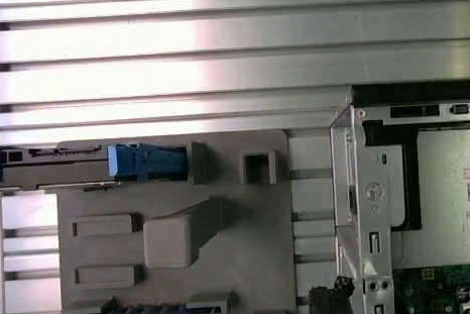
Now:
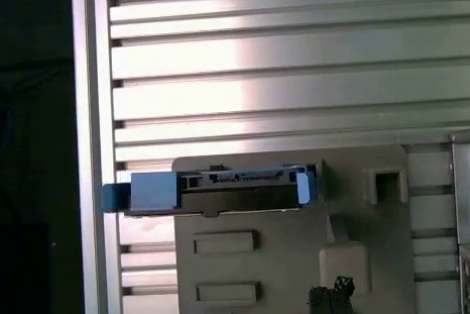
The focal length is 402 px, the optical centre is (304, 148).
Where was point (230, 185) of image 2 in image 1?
[49, 159]
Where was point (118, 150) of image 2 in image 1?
[3, 135]
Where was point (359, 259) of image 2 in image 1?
[180, 233]
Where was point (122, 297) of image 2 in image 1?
[4, 282]
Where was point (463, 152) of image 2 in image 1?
[340, 136]
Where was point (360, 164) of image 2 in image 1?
[242, 147]
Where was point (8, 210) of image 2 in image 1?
out of view
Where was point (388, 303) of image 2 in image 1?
[268, 285]
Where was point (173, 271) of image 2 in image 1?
[56, 254]
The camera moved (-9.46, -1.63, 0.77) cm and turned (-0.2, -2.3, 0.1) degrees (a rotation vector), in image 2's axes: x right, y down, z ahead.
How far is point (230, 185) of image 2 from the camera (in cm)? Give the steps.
In image 1: (49, 159)
Lens distortion: small
Without the rotation = (49, 159) rotated by (0.2, 2.3, -0.1) degrees = (71, 158)
Parallax in x = 71 - 230 = -159 px
Pixels from centre = 71 - 304 = -233 px
Depth = (focal length · move right - pixels from centre · move ahead) / parallax = (402 · (-9.46) - (-233) · 0.77) / (-159) = (-3802.92 - (-179.41)) / (-159) = -3623.51 / (-159) = 22.8 cm
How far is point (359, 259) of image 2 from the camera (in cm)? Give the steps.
In image 1: (180, 233)
Lens distortion: small
Without the rotation = (180, 233) rotated by (0.2, 2.3, -0.1) degrees = (198, 231)
Parallax in x = 198 - 359 = -161 px
Pixels from centre = 198 - 304 = -106 px
Depth = (focal length · move right - pixels from centre · move ahead) / parallax = (402 · (-9.46) - (-106) · 0.77) / (-161) = (-3802.92 - (-81.62)) / (-161) = -3721.3 / (-161) = 23.1 cm
